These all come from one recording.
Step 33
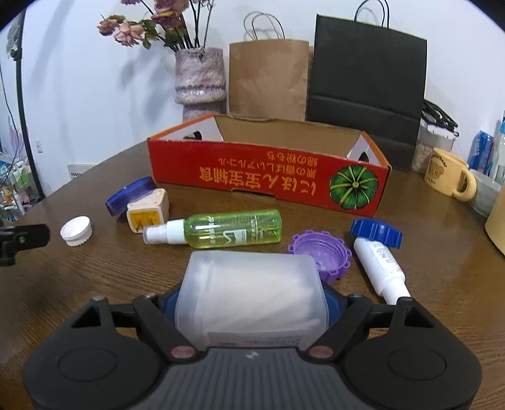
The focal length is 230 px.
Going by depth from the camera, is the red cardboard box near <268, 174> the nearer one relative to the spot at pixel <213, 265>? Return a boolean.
false
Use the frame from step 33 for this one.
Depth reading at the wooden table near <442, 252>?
21.8 centimetres
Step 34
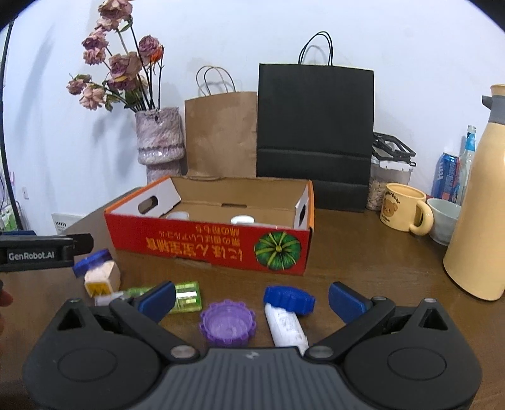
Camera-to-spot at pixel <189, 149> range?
60.3 centimetres
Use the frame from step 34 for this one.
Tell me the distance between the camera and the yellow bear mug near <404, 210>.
39.4 centimetres
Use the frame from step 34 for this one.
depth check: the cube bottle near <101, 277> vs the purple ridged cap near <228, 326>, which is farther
the cube bottle
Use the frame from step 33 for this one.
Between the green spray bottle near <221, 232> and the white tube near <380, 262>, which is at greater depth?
the green spray bottle
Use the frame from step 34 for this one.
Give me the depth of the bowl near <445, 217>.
32.7 centimetres
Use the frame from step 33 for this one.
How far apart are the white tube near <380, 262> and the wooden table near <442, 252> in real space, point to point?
13.4 centimetres
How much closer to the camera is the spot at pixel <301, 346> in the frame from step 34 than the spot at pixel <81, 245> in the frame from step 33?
3.6 centimetres
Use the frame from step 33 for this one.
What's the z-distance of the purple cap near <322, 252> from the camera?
19.2 centimetres
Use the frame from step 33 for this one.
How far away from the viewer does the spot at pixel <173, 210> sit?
27.4 centimetres
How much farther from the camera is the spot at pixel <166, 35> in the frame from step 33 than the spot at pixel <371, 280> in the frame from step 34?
12.3 centimetres
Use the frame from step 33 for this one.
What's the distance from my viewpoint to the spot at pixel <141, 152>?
47.8 centimetres
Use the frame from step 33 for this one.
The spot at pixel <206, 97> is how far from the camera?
49.4 centimetres
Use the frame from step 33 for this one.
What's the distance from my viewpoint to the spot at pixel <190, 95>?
48.5 centimetres
